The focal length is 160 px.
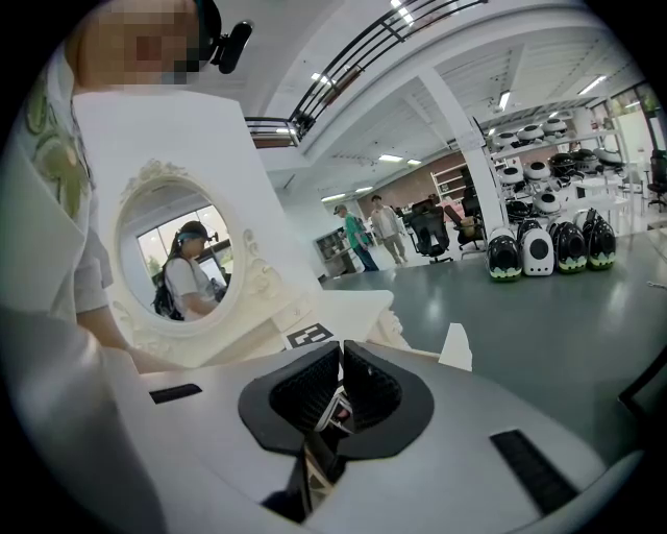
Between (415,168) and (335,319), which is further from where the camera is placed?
(415,168)

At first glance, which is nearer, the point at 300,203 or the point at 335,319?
the point at 335,319

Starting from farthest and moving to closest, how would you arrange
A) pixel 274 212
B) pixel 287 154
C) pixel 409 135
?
pixel 409 135
pixel 287 154
pixel 274 212

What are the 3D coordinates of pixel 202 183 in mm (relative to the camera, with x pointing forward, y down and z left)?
(462, -327, 530)

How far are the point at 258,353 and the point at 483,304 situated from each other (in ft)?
5.315

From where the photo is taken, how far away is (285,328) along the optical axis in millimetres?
527

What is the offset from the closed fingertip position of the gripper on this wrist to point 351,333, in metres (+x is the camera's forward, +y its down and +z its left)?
(0.283, 0.120, -0.043)

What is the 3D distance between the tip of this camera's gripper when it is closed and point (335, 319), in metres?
0.395

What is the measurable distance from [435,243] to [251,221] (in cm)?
226.4

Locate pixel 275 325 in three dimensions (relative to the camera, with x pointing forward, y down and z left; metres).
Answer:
(0.517, 0.210, 0.220)

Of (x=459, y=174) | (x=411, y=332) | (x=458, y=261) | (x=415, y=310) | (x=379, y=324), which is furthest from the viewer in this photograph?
(x=459, y=174)

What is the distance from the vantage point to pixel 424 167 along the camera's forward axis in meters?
4.226

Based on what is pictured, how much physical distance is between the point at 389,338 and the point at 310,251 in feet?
11.234

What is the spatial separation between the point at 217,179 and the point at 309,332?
70.7cm

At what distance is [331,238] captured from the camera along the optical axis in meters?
4.026

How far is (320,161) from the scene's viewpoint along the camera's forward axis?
2.498 metres

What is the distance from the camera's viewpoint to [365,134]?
2406mm

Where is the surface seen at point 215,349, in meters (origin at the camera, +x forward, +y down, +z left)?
(0.411, 0.278, 0.409)

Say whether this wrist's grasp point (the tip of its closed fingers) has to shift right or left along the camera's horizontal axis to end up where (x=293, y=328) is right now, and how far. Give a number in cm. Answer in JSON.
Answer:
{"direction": "left", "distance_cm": 15.2}

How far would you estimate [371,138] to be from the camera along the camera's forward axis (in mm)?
2609

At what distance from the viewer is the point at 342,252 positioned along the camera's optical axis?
13.169ft

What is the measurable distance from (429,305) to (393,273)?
4.032 feet

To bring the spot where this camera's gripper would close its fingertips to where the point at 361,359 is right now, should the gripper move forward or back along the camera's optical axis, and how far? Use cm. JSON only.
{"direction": "back", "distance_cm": 2.6}

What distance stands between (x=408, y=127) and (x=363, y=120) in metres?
1.587

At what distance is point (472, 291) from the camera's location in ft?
4.124

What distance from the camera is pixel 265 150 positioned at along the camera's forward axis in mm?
2018
